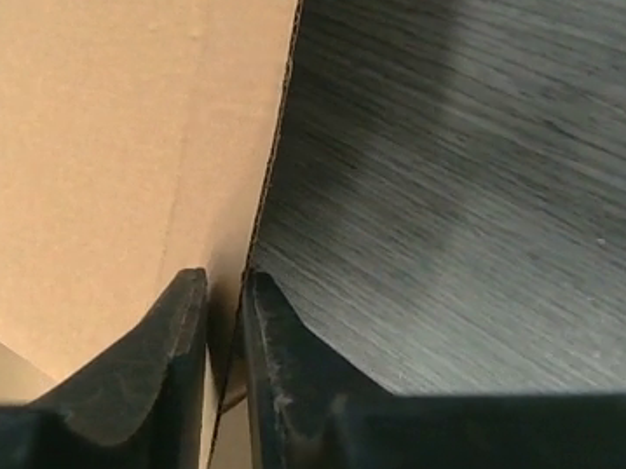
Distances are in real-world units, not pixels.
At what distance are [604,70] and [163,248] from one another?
11.3 cm

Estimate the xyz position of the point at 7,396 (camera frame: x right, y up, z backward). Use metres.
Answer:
(-0.163, -0.087, -0.353)

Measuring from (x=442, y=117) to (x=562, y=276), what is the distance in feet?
0.157

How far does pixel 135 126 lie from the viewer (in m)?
0.187

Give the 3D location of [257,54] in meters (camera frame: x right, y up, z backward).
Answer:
(-0.014, 0.044, -0.164)

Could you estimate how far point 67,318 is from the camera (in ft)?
0.665

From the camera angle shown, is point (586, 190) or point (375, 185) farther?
point (375, 185)

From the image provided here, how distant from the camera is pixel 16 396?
348mm

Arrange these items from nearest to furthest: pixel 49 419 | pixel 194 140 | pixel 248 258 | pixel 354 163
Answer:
pixel 49 419
pixel 248 258
pixel 194 140
pixel 354 163

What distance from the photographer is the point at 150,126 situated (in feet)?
0.603

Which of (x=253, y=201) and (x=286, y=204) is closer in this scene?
(x=253, y=201)

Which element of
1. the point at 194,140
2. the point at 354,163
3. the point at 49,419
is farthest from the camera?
the point at 354,163

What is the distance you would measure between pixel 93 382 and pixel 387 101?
124 mm

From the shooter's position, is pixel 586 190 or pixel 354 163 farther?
pixel 354 163

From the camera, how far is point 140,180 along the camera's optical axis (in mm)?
186

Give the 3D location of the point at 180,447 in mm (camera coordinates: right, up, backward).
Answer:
(-16, -26, -83)

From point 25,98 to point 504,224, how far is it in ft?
0.497

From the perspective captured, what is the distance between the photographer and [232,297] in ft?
0.474

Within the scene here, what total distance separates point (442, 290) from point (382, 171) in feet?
0.117

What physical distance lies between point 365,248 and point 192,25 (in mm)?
79

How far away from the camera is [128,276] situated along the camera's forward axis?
0.189 meters

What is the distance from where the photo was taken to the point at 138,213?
0.611ft

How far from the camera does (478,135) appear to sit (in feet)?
0.568
